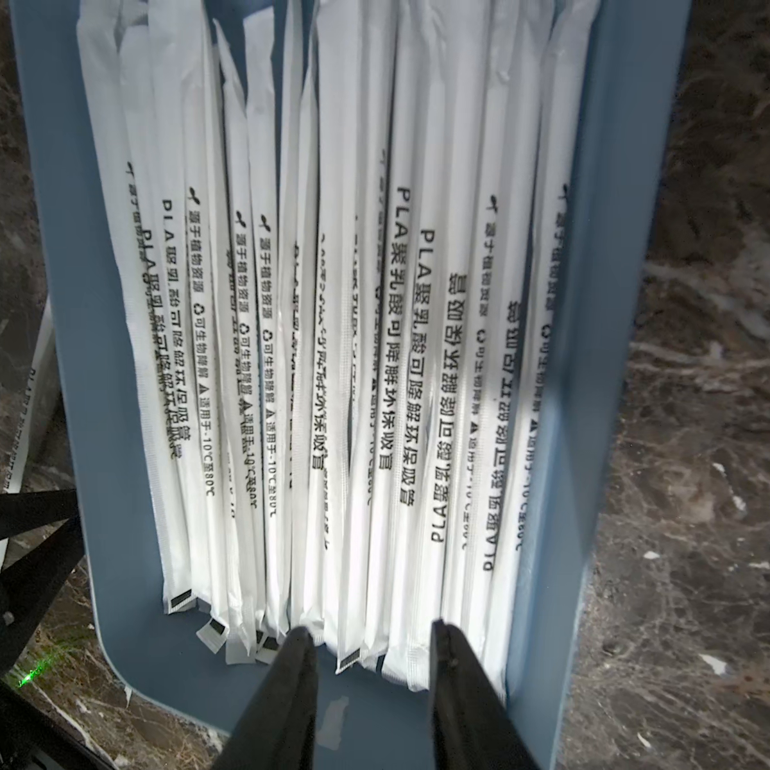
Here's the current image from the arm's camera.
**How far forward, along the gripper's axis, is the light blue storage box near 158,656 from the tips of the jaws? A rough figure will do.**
6 centimeters ahead.

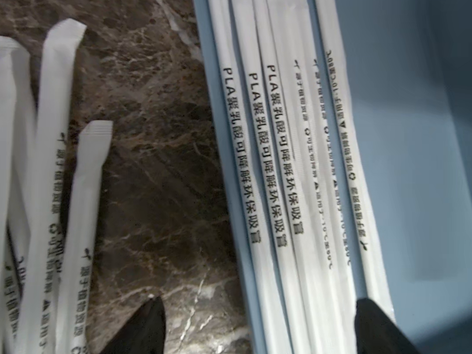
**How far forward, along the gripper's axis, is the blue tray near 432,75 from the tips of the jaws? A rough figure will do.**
15 centimeters ahead.

